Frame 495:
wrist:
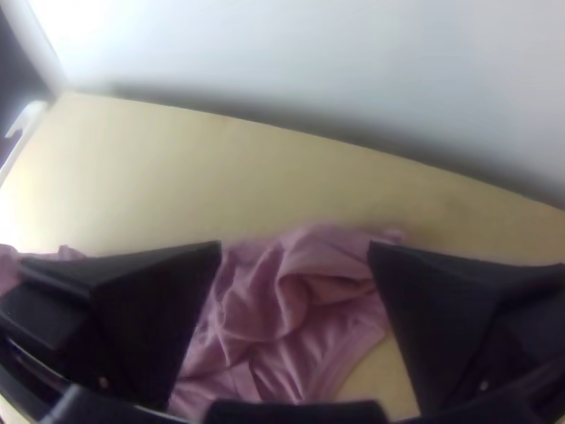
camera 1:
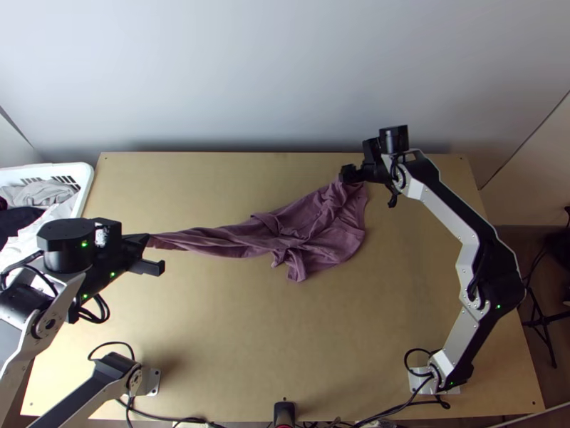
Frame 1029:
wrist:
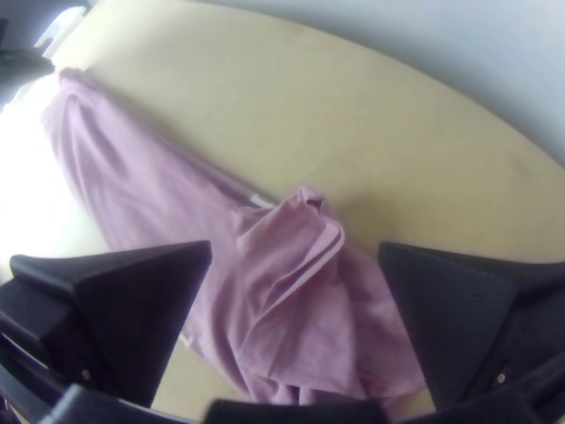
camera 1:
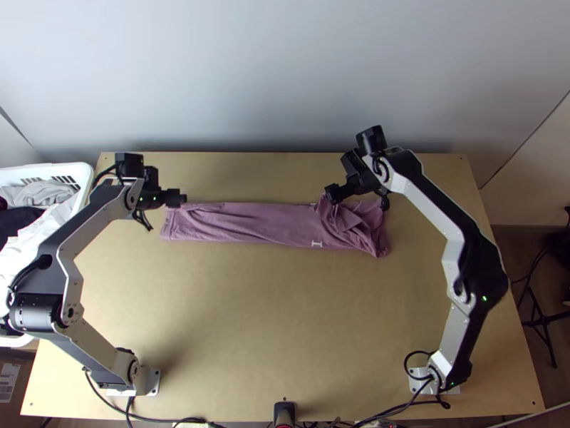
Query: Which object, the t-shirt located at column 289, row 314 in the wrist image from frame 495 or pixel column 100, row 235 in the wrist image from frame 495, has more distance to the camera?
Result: For the t-shirt located at column 289, row 314 in the wrist image from frame 495 versus pixel column 100, row 235 in the wrist image from frame 495, the deeper object is pixel column 100, row 235 in the wrist image from frame 495.
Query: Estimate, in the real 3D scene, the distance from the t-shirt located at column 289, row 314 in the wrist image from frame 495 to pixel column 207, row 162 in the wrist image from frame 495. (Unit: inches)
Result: The distance from the t-shirt located at column 289, row 314 in the wrist image from frame 495 to pixel column 207, row 162 in the wrist image from frame 495 is 7.8 inches.
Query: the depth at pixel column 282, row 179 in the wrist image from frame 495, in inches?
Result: The depth at pixel column 282, row 179 in the wrist image from frame 495 is 11.3 inches.
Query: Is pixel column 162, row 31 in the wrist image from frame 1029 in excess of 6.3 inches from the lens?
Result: Yes
